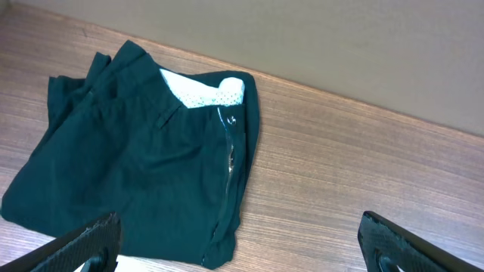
Input: Does the black garment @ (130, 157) lie left or right of the jaws?
Output: Left
Input: How much farther forward along the gripper's pointing direction is the black garment than the fingertips (centimetres)?
Output: ~20.2 centimeters
